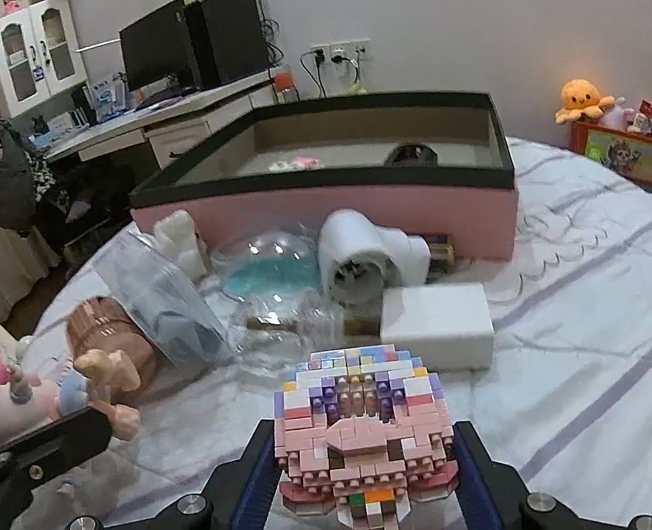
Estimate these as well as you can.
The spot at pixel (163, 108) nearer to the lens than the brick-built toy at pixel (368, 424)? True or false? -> false
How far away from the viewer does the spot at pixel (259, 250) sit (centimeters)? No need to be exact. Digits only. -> 25
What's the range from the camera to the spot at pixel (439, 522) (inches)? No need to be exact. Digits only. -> 4
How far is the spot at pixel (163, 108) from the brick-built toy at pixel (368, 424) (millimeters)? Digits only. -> 1438
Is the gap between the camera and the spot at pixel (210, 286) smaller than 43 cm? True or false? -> true
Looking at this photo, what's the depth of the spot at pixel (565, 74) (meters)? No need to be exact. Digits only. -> 1.04
